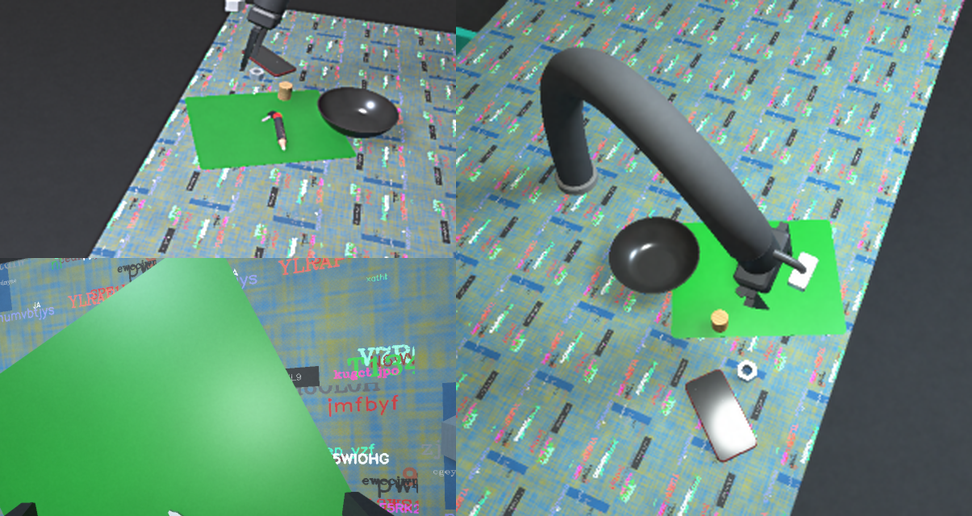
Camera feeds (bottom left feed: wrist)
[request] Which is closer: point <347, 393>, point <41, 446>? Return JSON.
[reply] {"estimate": "point <347, 393>"}
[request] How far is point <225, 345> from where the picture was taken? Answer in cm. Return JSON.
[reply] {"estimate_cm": 21.2}
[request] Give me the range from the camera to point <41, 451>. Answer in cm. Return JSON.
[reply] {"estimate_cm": 23.5}
